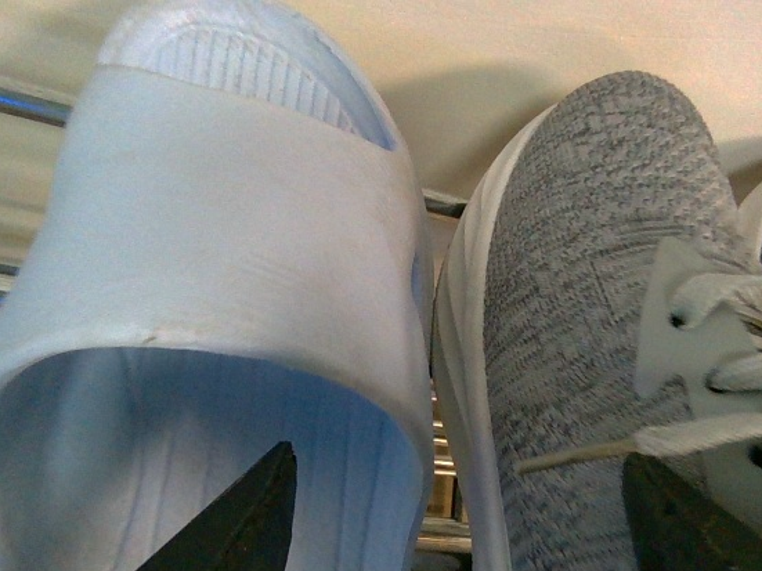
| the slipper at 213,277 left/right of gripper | left |
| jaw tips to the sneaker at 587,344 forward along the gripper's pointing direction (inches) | 1.1 |
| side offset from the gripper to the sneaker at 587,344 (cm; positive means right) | 2.8 |
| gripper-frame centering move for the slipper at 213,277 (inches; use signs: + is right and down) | -1.6, -1.3 |
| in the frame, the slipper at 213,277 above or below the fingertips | above |
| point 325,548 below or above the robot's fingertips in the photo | below |
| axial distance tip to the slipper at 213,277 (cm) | 0.7 |
